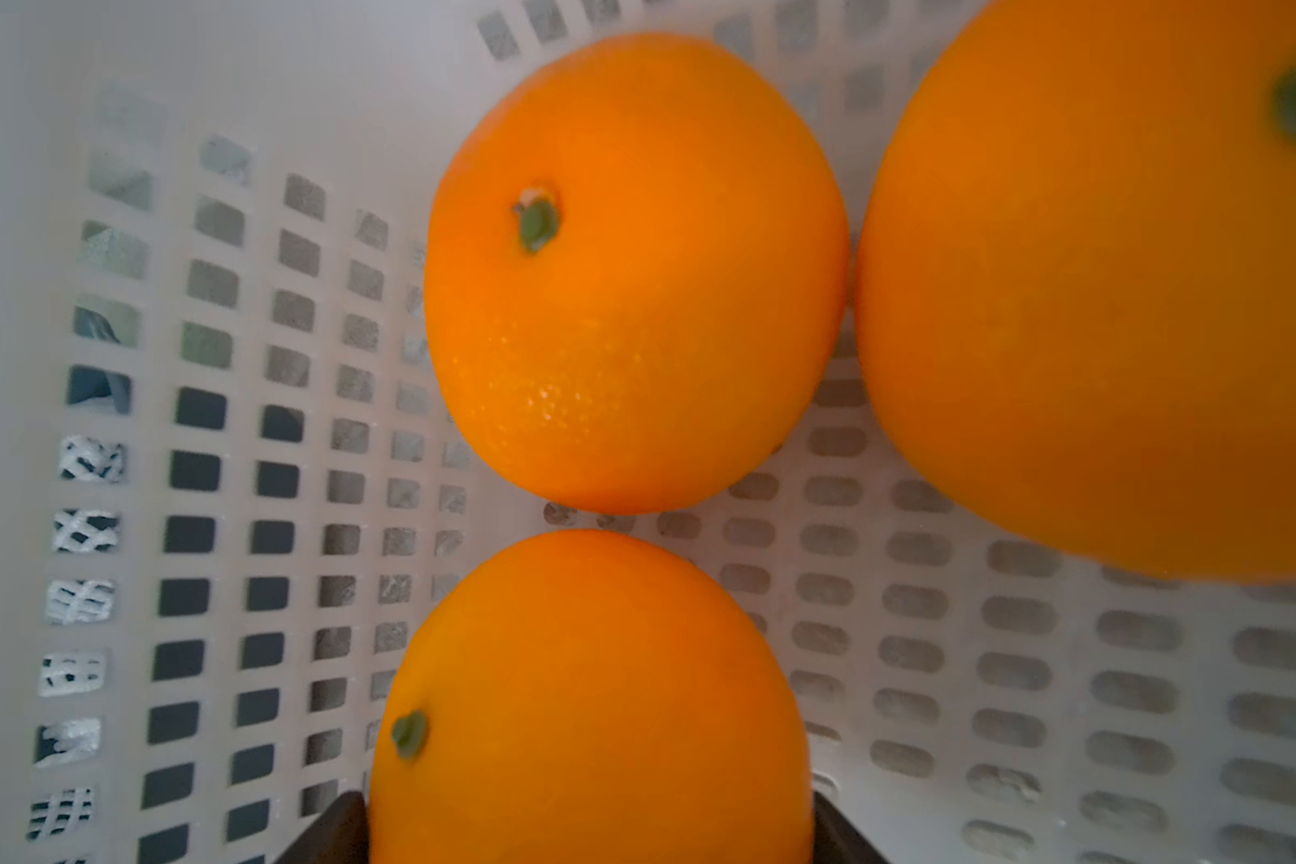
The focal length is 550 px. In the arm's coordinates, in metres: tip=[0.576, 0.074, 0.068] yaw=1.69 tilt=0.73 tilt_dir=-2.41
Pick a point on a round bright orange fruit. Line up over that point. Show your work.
Round bright orange fruit: at (1118, 249)
Spot straight below the gripper: (574, 816)
Gap right in the picture ≈ 0.070 m
Gap up in the picture ≈ 0.069 m
Picture right, in the arm's axes = (cos(yaw), sin(yaw)) = (cos(1.69), sin(1.69)) = (-0.119, 0.993)
Picture up, in the arm's axes = (-sin(yaw), cos(yaw)) = (-0.993, -0.119)
Move = gap right × picture right + gap up × picture up = 0.070 × (-0.119, 0.993) + 0.069 × (-0.993, -0.119) = (-0.077, 0.061) m
New position = tip + move = (0.576, 0.074) + (-0.077, 0.061) = (0.499, 0.135) m
Length of the move = √((-0.077)² + 0.061²) = 0.098 m
Lined up before moving (within 0.02 m)? 0.098 ≥ 0.02, so no
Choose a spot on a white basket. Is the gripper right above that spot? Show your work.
White basket: at (1091, 740)
Spot straight below the gripper: (574, 816)
Gap right in the picture ≈ 0.080 m
Gap up in the picture ≈ 0.014 m
Picture right, in the arm's axes = (cos(yaw), sin(yaw)) = (cos(1.69), sin(1.69)) = (-0.119, 0.993)
Picture up, in the arm's axes = (-sin(yaw), cos(yaw)) = (-0.993, -0.119)
Move = gap right × picture right + gap up × picture up = 0.080 × (-0.119, 0.993) + 0.014 × (-0.993, -0.119) = (-0.023, 0.078) m
New position = tip + move = (0.576, 0.074) + (-0.023, 0.078) = (0.553, 0.152) m
Length of the move = √((-0.023)² + 0.078²) = 0.081 m
Lined up (within 0.02 m)? 0.081 ≥ 0.02, so no
